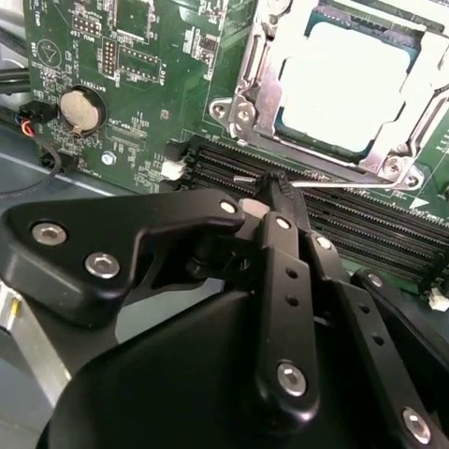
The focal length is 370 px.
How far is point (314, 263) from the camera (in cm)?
11.5
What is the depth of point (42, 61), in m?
0.176
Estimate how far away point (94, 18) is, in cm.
16.0
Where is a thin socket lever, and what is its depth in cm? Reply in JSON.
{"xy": [354, 184], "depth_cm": 17.7}
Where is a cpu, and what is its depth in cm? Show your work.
Position in the image: (347, 84)
Opposite edges: (287, 65), (398, 109)
Span in the image = √((398 - 287)² + (109 - 65)²) = 119 px
Real span ≈ 4.8 cm
Distance from the camera = focal length × real span / span in the image = 370 × 4.8 / 119 = 14.9 cm
